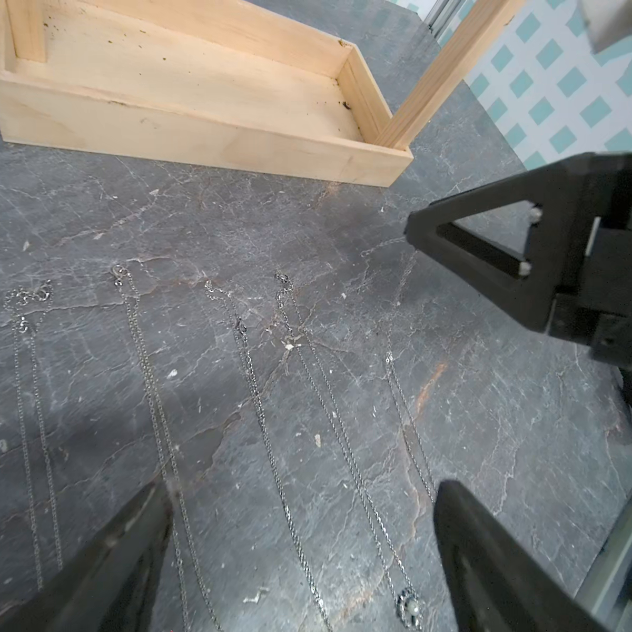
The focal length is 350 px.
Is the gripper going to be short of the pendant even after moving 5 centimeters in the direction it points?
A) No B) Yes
A
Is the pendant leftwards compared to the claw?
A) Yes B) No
B
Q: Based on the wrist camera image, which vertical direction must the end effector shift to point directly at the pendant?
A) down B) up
A
